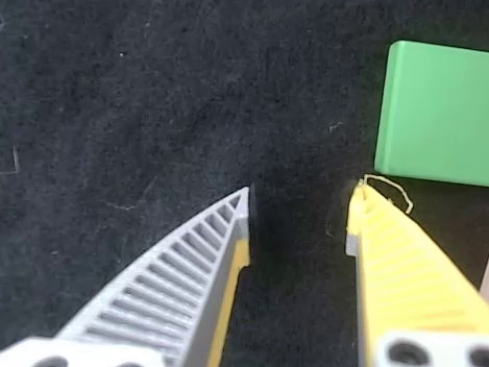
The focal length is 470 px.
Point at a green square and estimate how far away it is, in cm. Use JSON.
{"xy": [450, 114], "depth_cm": 12.2}
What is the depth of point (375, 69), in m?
0.13
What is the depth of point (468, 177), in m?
0.12
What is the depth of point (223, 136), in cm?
12.8
